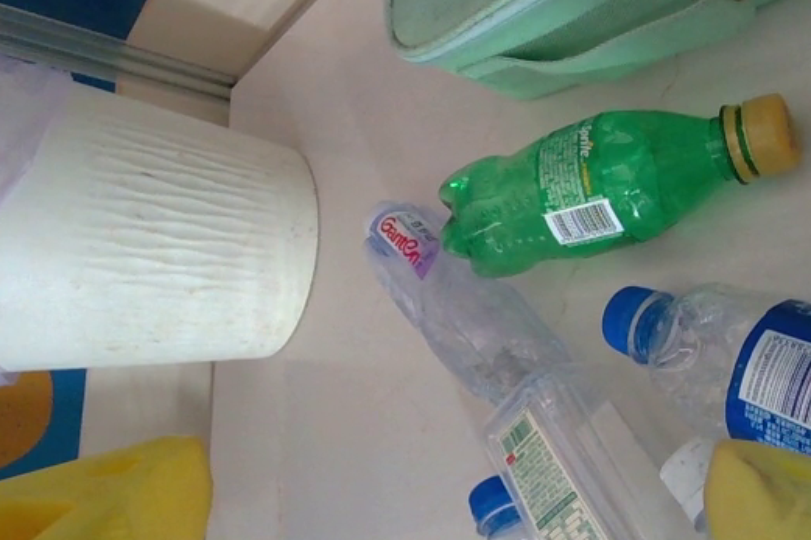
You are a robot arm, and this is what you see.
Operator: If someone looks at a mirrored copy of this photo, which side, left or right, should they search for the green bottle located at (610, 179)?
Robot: left
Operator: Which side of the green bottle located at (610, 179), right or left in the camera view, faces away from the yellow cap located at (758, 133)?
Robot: left
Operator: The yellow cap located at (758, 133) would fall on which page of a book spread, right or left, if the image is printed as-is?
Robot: right
